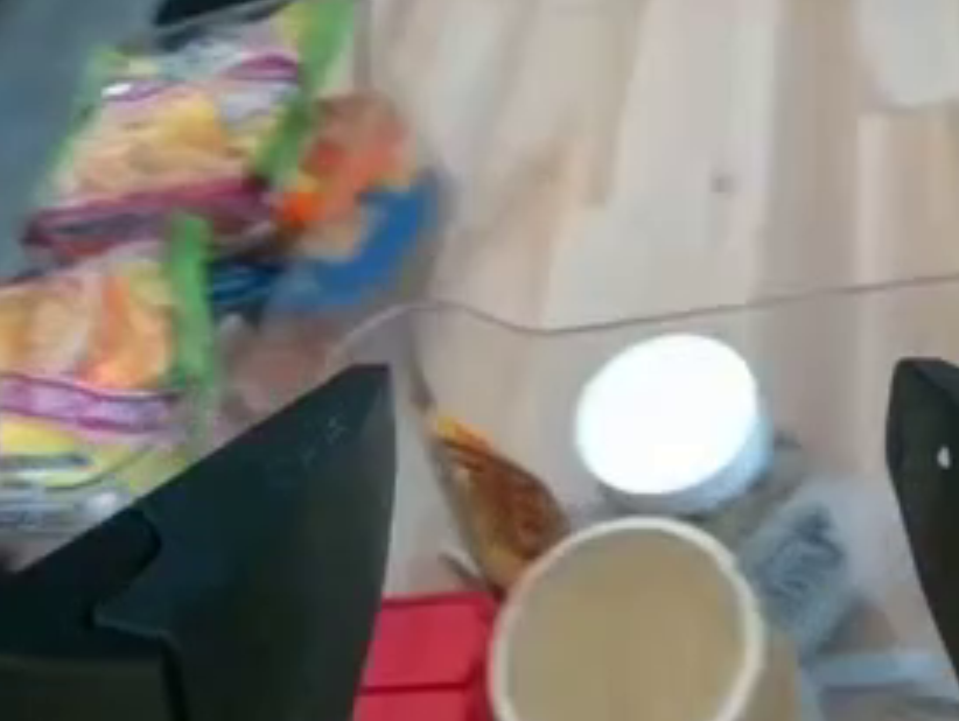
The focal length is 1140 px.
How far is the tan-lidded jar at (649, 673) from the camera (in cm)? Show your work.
True size ≈ 6.3 cm
Opposite edges: (492, 706), (786, 645)
Size in the image = √((786 − 492)² + (706 − 645)²) = 300 px
Distance = focal length × true size / size in the image = 1140 × 6.3 / 300 = 23.9 cm
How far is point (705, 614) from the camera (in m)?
0.235
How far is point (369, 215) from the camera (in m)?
0.498
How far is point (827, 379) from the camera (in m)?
0.399
